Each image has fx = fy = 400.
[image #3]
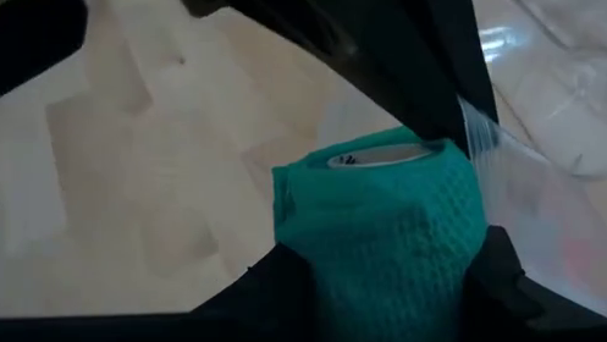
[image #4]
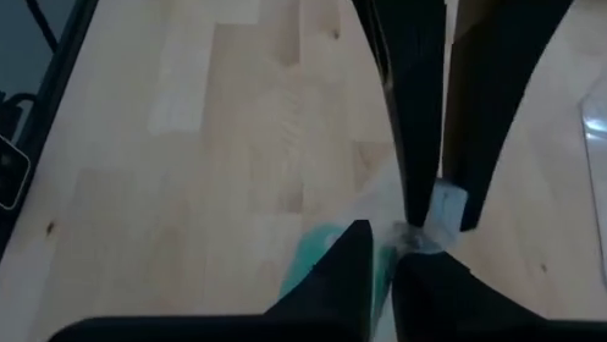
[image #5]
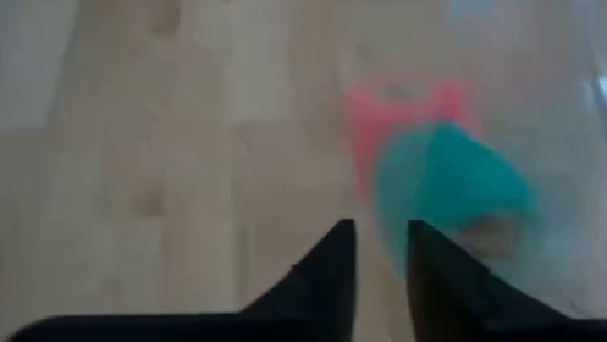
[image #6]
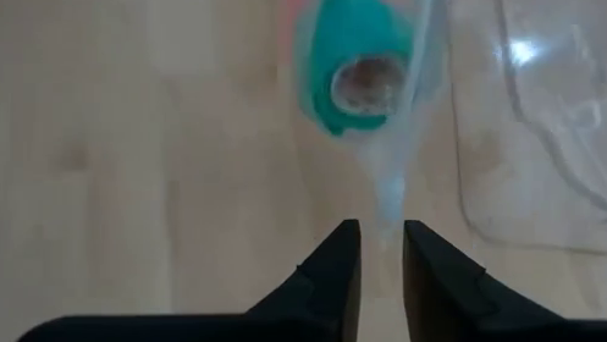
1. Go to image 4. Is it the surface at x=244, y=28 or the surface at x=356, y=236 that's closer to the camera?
The surface at x=356, y=236.
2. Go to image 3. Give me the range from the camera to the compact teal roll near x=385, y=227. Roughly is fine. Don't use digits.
Three inches.
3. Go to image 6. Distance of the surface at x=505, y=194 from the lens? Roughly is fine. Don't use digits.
Eleven inches.
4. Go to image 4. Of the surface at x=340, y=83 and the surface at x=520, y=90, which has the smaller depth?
The surface at x=520, y=90.
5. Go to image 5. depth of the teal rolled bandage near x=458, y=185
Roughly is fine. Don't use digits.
Ten inches.
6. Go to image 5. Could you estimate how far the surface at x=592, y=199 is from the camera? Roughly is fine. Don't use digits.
Ten inches.
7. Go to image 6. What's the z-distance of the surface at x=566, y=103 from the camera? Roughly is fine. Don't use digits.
Twelve inches.
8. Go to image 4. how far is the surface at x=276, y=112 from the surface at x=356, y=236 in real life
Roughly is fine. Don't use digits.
Eleven inches.
